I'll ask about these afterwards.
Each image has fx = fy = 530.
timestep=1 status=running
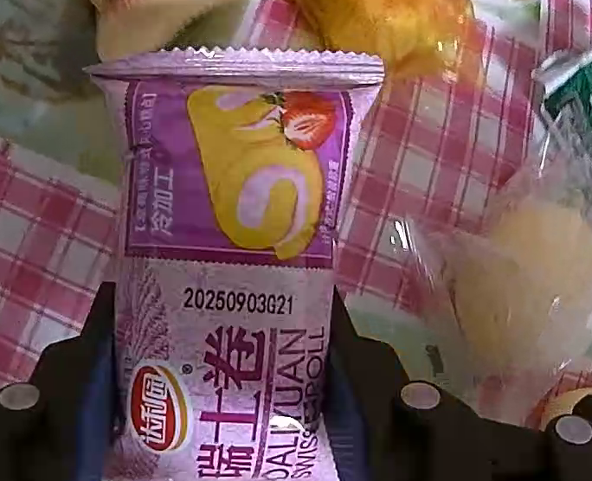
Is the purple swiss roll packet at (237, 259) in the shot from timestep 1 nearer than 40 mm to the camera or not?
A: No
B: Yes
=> A
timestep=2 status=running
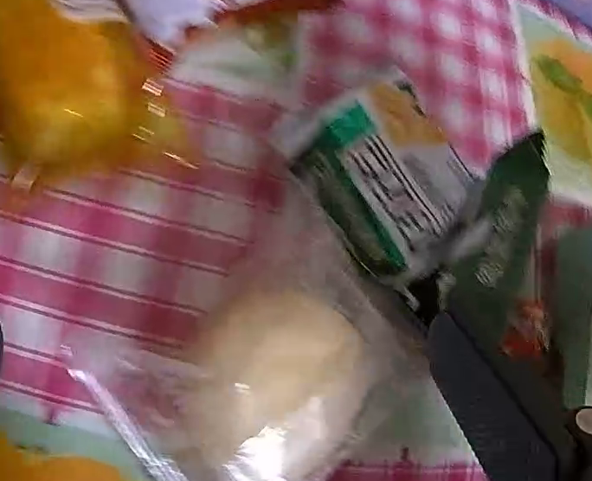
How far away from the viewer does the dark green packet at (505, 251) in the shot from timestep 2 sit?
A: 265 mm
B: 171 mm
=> B
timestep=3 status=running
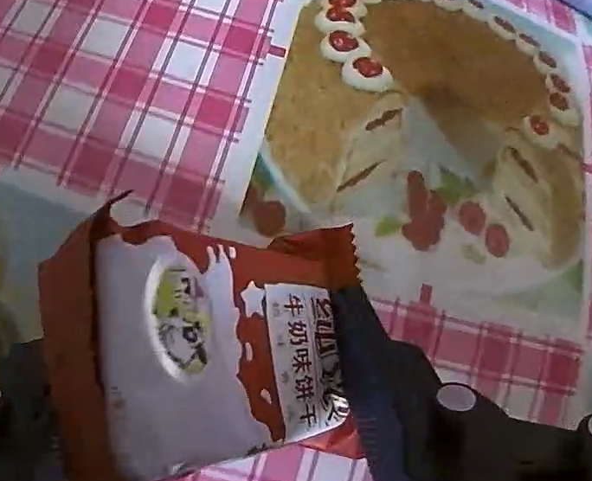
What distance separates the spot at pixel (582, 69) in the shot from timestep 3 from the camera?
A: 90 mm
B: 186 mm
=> B
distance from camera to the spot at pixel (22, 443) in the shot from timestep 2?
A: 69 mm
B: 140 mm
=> B
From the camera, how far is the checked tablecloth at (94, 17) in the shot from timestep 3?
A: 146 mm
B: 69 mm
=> A
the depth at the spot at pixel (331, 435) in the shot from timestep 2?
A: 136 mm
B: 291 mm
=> A
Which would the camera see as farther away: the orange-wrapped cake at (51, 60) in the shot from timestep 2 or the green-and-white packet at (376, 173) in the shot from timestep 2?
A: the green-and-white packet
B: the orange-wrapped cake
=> A
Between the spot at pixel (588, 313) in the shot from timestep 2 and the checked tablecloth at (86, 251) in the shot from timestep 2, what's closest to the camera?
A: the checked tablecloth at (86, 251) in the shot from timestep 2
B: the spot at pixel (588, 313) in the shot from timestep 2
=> A
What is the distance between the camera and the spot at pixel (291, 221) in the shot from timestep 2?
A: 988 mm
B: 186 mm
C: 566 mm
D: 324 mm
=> B
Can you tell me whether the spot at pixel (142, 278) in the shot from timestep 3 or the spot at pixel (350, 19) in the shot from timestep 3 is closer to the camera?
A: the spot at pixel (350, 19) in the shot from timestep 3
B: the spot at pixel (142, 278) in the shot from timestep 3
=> B
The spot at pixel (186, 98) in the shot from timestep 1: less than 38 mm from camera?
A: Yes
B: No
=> B
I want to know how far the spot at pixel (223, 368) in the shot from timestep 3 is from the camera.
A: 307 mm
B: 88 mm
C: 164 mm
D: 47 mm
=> B
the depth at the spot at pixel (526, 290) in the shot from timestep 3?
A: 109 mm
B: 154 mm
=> B
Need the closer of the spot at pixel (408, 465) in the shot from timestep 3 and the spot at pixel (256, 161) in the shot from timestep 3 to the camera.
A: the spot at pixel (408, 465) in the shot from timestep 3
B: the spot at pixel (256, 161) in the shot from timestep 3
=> A
